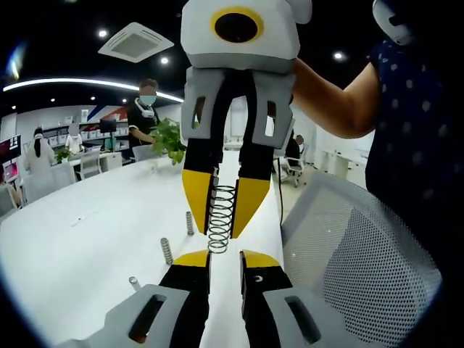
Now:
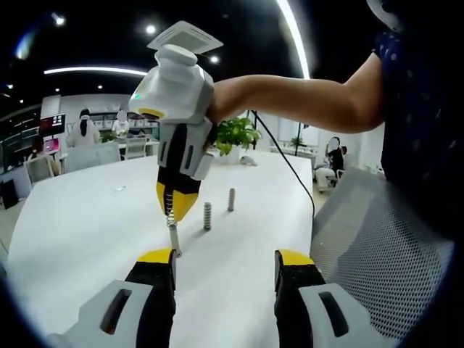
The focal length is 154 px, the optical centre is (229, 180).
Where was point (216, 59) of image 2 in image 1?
[166, 60]
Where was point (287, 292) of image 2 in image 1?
on the gripper
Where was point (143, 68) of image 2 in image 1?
[94, 75]
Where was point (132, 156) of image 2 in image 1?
[88, 172]
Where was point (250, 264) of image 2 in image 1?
[225, 299]
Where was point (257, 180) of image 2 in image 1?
hidden
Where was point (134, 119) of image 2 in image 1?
[87, 131]
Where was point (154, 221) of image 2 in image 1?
[114, 262]
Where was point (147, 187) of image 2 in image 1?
[102, 216]
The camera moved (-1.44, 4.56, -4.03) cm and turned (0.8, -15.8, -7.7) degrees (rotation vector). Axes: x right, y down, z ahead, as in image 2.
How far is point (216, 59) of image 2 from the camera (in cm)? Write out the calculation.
Match in image 1: (166, 60)
Lens distortion: too large to triangulate
Estimated depth ≈ 291.7 cm
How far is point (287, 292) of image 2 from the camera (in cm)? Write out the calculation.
Match in image 1: it moves with the camera, so can't triangulate
Estimated depth ≈ 6.2 cm
